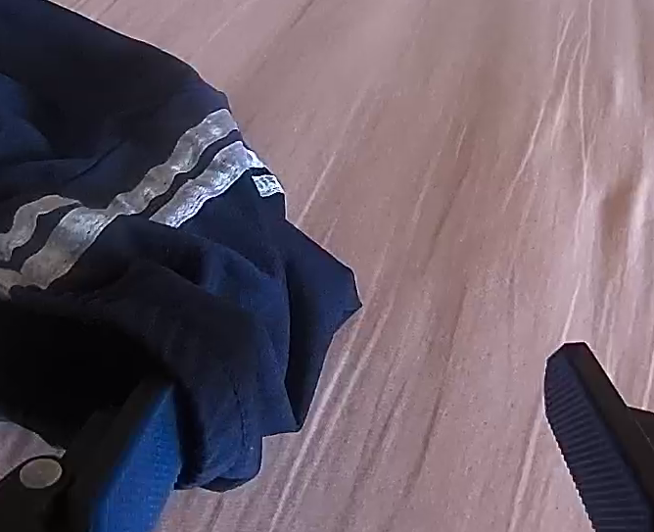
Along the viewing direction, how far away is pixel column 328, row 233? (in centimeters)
23.6

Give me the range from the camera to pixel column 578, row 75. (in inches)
12.3

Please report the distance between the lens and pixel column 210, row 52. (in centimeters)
27.0

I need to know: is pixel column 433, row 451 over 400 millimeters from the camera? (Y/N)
N.

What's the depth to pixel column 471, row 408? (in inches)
8.3

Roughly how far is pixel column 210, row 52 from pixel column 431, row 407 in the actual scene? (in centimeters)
18.7

